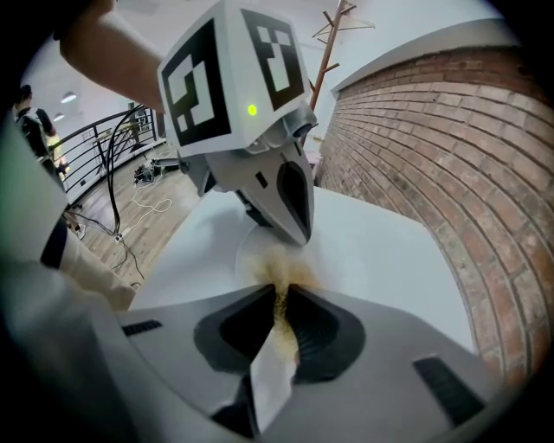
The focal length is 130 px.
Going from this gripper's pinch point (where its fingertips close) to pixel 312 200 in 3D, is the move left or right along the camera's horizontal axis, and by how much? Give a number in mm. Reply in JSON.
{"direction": "right", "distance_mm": 44}

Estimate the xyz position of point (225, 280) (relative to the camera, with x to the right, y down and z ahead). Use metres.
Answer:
(-0.056, 0.061, 0.118)

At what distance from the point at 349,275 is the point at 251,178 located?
15.7 centimetres

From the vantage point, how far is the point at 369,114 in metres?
0.702

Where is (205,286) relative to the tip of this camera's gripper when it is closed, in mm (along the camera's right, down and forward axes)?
(-67, 12, 2)

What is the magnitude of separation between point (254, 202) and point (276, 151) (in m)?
0.049

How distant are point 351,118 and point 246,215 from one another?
1.476 meters

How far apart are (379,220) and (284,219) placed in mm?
255

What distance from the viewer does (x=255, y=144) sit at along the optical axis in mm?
76

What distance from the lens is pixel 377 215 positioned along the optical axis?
264 mm

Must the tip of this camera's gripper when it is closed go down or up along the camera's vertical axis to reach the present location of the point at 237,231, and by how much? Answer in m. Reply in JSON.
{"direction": "up", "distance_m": 0.039}

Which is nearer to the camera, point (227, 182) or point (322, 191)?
point (227, 182)

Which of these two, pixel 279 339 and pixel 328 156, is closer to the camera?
pixel 279 339

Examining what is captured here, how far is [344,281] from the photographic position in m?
0.140

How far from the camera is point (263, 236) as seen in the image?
15.9cm

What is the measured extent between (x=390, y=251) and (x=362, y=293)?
0.121 meters

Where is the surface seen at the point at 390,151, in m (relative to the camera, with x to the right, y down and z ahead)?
(0.562, -0.352, 0.504)

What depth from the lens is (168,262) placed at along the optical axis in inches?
4.48

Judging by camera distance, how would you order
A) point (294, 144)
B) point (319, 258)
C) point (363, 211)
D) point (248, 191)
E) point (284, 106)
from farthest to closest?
point (363, 211), point (319, 258), point (294, 144), point (248, 191), point (284, 106)

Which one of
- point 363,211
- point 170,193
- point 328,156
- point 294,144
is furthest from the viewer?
point 328,156

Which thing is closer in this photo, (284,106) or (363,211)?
(284,106)

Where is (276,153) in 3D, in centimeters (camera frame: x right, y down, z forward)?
(-0.4, -5.8, 10.5)

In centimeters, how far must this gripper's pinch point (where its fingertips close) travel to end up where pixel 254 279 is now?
3.6

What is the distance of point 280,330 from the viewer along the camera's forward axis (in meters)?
0.095

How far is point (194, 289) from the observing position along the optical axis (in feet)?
0.341

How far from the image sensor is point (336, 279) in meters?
0.141

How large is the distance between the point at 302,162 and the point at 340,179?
1.129 m
